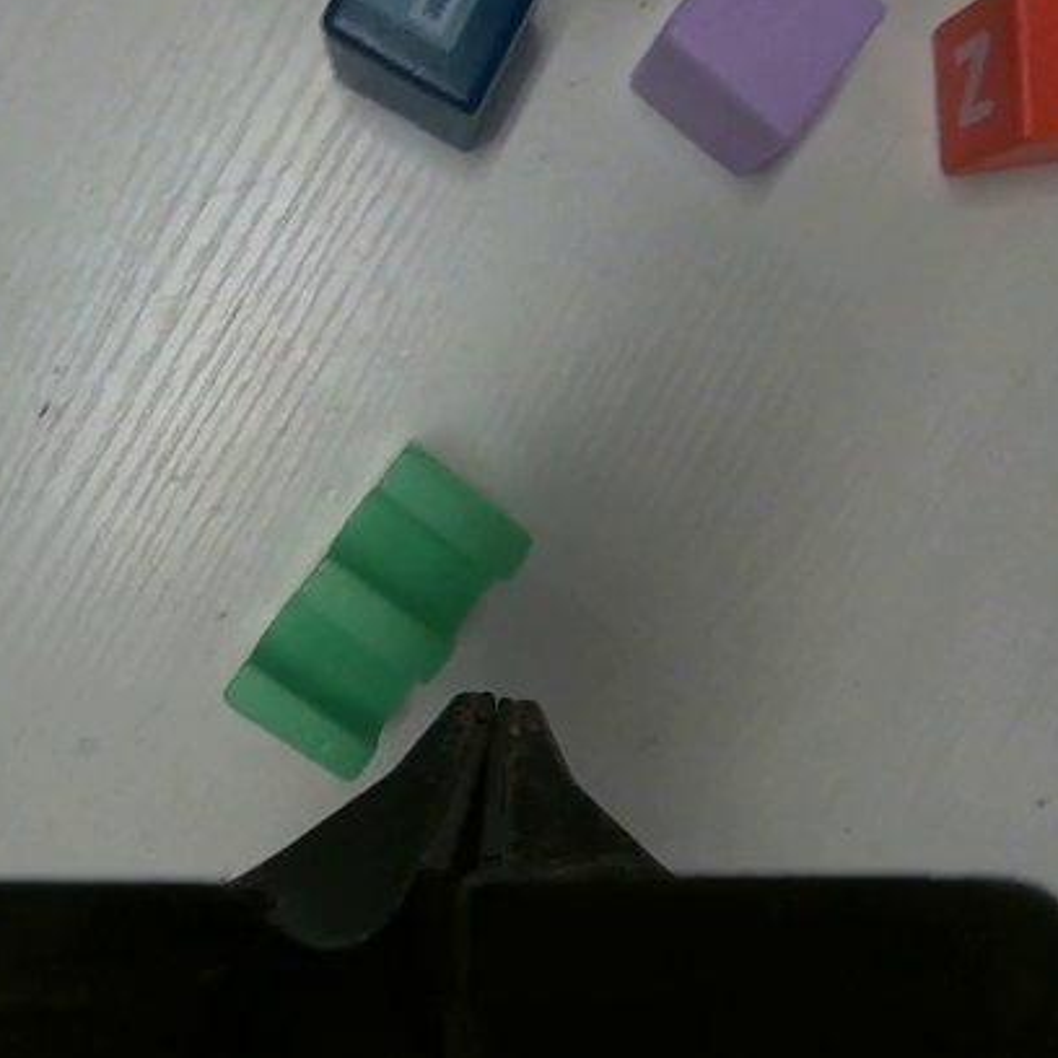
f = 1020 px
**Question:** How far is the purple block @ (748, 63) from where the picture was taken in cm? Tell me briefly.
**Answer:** Its depth is about 17.7 cm.

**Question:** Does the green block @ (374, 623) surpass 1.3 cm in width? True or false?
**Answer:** True.

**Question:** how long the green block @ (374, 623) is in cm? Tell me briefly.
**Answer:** That's around 5.9 cm.

